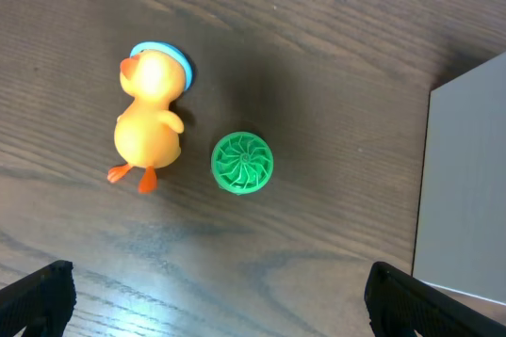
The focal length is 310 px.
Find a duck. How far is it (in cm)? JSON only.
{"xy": [155, 72], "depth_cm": 23.6}
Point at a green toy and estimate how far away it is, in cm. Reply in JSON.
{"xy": [242, 154], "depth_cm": 24.9}
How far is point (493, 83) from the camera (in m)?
0.235
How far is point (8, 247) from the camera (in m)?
0.249
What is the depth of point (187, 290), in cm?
25.6
